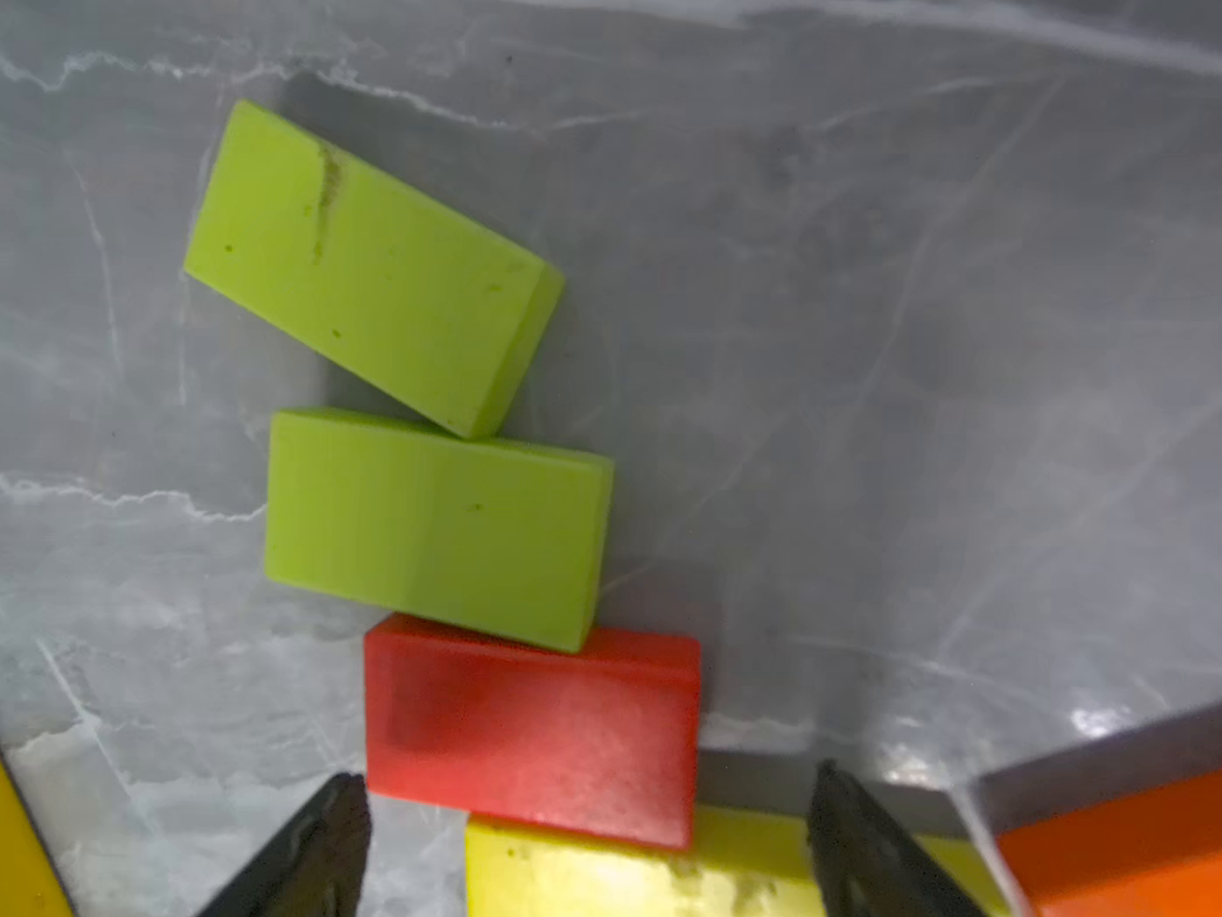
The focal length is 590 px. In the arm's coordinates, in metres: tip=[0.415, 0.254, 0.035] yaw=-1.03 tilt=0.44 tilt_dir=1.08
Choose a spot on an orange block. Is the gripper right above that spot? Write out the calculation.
Orange block: at (1207, 866)
Spot straight below the gripper: (576, 784)
Error right in the picture: about 0.092 m
Error up in the picture: about 0.000 m
Picture right, in the arm's axes = (cos(yaw), sin(yaw)) = (cos(-1.03), sin(-1.03)) = (0.515, -0.857)
Picture up, in the arm's axes = (-sin(yaw), cos(yaw)) = (0.857, 0.515)
Move = error right * picture right + error up * picture up = 0.092 * (0.515, -0.857) + 0.000 * (0.857, 0.515) = (0.047, -0.079) m
New position = tip + move = (0.415, 0.254) + (0.047, -0.079) = (0.462, 0.175) m
Length of the move = sqrt(0.047^2 + (-0.079)^2) = 0.092 m
Lined up (within 0.02 m)? 0.092 >= 0.02, so no
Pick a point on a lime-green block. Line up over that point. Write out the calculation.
Lime-green block: at (436, 525)
Spot straight below the gripper: (576, 784)
Error right in the picture: about -0.024 m
Error up in the picture: about 0.041 m
Picture right, in the arm's axes = (cos(yaw), sin(yaw)) = (cos(-1.03), sin(-1.03)) = (0.515, -0.857)
Picture up, in the arm's axes = (-sin(yaw), cos(yaw)) = (0.857, 0.515)
Move = error right * picture right + error up * picture up = -0.024 * (0.515, -0.857) + 0.041 * (0.857, 0.515) = (0.023, 0.042) m
New position = tip + move = (0.415, 0.254) + (0.023, 0.042) = (0.438, 0.296) m
Length of the move = sqrt(0.023^2 + 0.042^2) = 0.048 m
Lined up before moving (within 0.02 m)? 0.048 >= 0.02, so no
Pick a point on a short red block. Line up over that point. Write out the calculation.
Short red block: at (530, 730)
Spot straight below the gripper: (576, 784)
Error right in the picture: about -0.008 m
Error up in the picture: about 0.008 m
Picture right, in the arm's axes = (cos(yaw), sin(yaw)) = (cos(-1.03), sin(-1.03)) = (0.515, -0.857)
Picture up, in the arm's axes = (-sin(yaw), cos(yaw)) = (0.857, 0.515)
Move = error right * picture right + error up * picture up = -0.008 * (0.515, -0.857) + 0.008 * (0.857, 0.515) = (0.003, 0.011) m
New position = tip + move = (0.415, 0.254) + (0.003, 0.011) = (0.418, 0.265) m
Length of the move = sqrt(0.003^2 + 0.011^2) = 0.011 m
Lined up before moving (within 0.02 m)? 0.011 < 0.02, so yes
